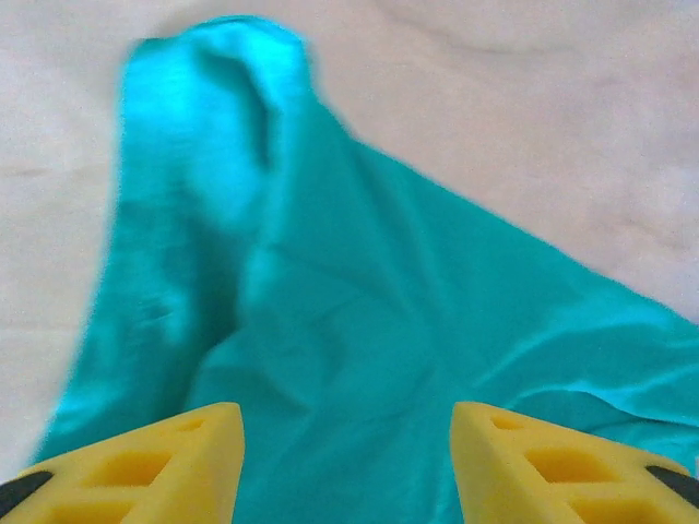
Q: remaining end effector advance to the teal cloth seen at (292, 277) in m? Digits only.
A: 0.091
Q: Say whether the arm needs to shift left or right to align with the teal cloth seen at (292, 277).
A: left
